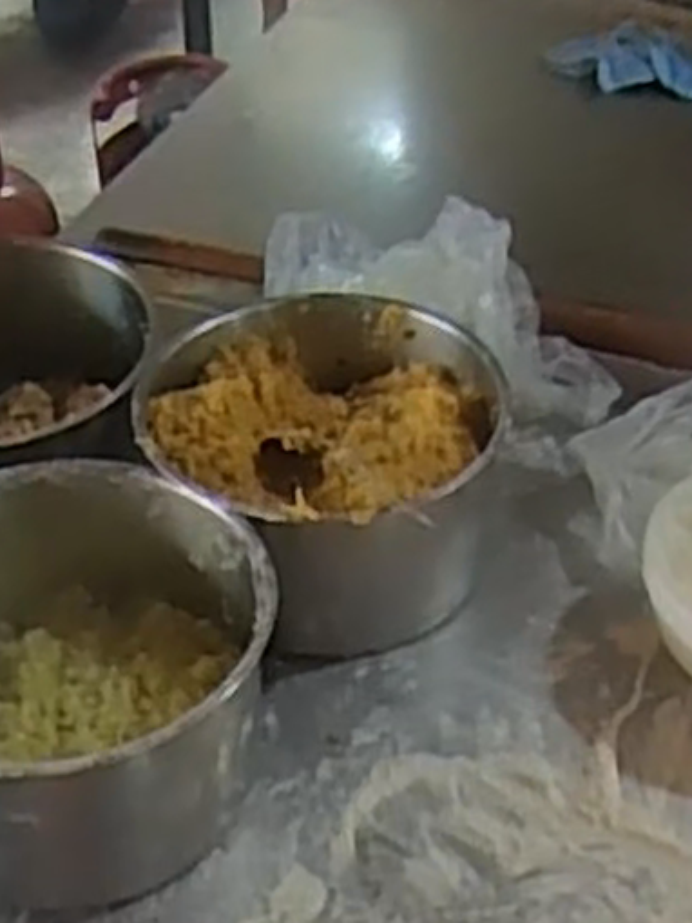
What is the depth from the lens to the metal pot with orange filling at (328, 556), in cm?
85.9
